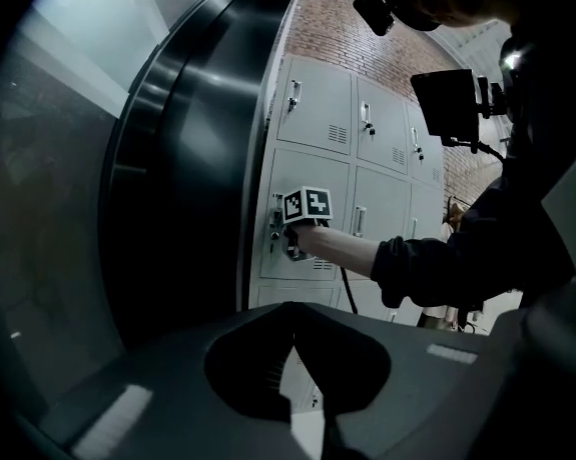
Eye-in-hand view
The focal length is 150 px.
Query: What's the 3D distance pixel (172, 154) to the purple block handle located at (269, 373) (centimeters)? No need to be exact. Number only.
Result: no purple block handle in view
